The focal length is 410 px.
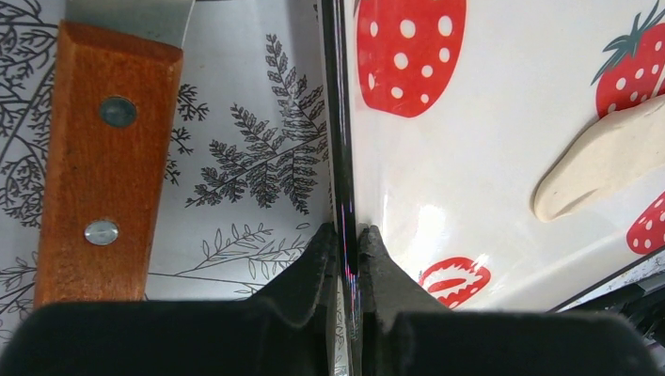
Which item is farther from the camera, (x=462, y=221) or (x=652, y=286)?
(x=652, y=286)

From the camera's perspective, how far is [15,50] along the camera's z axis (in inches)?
3.34

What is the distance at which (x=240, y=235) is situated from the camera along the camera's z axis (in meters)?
0.135

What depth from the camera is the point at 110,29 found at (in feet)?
0.274

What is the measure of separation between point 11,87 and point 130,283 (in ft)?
0.174

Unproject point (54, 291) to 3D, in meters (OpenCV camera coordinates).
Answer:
(-0.068, 0.025, 0.102)

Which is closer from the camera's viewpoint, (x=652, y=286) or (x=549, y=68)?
(x=549, y=68)

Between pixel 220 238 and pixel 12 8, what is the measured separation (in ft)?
0.254

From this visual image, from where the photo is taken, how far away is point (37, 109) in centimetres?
9.2

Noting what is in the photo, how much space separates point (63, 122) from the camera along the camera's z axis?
0.084m

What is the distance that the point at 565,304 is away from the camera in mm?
292

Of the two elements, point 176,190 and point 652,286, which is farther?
point 652,286

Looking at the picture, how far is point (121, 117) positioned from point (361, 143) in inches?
2.80

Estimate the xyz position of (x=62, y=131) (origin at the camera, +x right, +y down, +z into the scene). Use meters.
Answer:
(-0.055, -0.012, 0.084)

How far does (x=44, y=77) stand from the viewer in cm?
9.0

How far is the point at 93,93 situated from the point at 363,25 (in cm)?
6.9

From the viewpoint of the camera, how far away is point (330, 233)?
0.429 feet

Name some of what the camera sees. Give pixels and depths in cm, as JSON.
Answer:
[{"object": "wooden-handled scraper", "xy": [102, 159], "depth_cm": 9.0}]
